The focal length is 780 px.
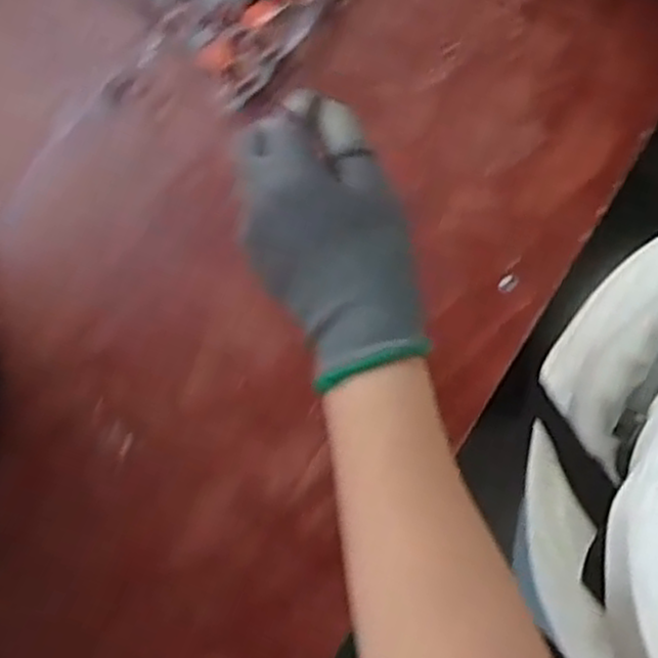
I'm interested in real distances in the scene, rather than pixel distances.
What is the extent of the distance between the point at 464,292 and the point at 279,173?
0.21m

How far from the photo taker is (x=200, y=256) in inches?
22.24

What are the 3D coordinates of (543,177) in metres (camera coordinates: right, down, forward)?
(0.156, -0.110, 0.538)

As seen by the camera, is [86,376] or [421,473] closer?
[421,473]

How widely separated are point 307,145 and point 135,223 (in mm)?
237

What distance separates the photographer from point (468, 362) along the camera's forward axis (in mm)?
548

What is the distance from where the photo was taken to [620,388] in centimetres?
40.4

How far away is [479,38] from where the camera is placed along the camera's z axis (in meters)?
0.54

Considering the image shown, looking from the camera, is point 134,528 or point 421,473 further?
point 134,528

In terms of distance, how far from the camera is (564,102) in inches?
20.99

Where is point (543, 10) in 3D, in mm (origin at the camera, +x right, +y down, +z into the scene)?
(160, -236, 531)

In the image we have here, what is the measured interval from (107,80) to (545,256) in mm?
345

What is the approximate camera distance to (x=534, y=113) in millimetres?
537

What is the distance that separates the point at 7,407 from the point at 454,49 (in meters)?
0.40

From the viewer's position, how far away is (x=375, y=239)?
0.34 metres

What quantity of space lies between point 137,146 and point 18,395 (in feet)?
0.61

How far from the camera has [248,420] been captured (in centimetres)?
55.8

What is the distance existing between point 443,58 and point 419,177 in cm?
9.2

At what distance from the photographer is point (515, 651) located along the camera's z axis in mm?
329

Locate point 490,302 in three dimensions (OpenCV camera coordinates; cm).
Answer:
(11.3, -2.1, 53.0)

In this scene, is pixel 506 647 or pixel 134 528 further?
pixel 134 528
